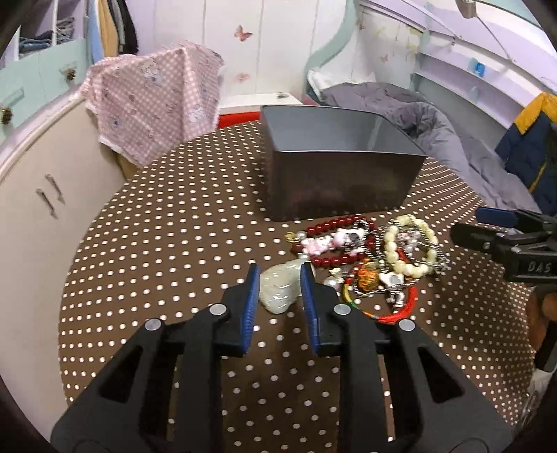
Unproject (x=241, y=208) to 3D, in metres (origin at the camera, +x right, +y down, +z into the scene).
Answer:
(-0.033, -0.006, 0.186)

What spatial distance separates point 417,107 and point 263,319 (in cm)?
119.5

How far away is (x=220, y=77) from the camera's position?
1256 mm

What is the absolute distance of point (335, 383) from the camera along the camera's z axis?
9.5cm

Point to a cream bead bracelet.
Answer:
[407, 251]

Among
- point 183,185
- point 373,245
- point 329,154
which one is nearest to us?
point 329,154

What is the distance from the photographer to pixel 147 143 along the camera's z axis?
77.1 cm

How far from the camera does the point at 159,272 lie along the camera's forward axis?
0.138m

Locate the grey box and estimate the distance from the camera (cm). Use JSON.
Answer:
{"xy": [341, 174], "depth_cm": 14.4}

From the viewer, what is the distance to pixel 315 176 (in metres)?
0.141

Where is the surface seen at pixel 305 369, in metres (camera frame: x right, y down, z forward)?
(0.015, 0.090, 0.102)

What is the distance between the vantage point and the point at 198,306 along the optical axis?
124 millimetres

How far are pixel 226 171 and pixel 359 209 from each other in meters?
0.139

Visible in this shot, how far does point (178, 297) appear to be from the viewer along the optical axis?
5.02 inches

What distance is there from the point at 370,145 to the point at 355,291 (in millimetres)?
179

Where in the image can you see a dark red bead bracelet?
(334, 223)

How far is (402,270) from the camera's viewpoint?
143 mm

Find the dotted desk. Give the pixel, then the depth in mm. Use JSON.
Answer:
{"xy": [157, 244], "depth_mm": 152}

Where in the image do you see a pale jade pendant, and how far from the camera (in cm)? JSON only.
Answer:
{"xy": [279, 291], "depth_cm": 13.0}

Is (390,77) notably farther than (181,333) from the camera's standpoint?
Yes

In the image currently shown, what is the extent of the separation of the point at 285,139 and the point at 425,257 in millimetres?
180

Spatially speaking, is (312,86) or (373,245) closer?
(373,245)
